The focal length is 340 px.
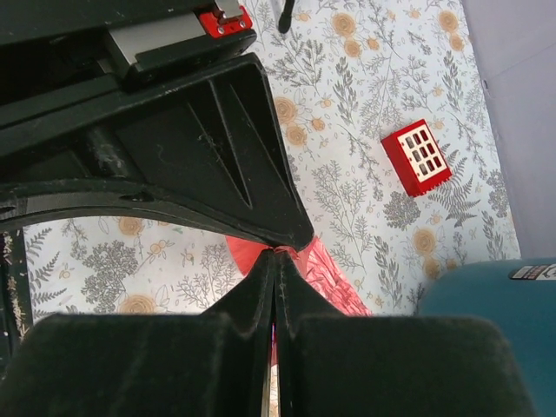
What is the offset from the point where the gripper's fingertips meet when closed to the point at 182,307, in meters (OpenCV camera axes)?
(-0.117, 0.097, 0.269)

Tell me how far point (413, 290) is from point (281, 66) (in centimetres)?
38.1

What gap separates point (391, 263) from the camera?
1.632 ft

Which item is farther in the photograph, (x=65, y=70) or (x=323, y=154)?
(x=323, y=154)

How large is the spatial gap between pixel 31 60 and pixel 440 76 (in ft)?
2.015

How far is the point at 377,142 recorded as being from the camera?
1.698 feet

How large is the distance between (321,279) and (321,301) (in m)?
0.388

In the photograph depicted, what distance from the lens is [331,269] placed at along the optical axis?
47.3 centimetres

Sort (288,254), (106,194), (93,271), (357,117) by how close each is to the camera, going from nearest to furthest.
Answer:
(106,194) < (288,254) < (93,271) < (357,117)

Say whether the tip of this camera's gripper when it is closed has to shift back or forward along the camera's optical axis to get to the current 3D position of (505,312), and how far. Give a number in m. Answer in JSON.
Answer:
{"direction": "forward", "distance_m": 0.190}

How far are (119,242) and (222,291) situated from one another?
0.456 feet

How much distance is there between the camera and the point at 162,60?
93mm

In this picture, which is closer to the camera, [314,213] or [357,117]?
[314,213]

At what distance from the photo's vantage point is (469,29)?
595 mm

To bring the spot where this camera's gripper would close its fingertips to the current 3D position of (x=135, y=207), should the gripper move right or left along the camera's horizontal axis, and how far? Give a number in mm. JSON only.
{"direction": "left", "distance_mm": 45}

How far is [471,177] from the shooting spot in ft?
1.818

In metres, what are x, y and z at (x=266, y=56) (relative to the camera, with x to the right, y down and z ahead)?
(-0.017, -0.225, 0.490)

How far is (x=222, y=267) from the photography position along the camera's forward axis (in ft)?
1.433

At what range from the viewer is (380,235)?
1.636 feet

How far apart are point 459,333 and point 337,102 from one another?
514 millimetres

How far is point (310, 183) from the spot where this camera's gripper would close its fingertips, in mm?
341

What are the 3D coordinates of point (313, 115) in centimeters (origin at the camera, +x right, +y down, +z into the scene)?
(5.1, -14.0, 49.6)

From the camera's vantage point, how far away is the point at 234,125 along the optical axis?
0.131 metres

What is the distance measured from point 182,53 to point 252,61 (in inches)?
1.21

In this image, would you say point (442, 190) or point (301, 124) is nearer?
point (301, 124)

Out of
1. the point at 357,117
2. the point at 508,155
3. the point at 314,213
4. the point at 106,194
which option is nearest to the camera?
the point at 106,194

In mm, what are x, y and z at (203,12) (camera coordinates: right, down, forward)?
(-23, -62, 104)
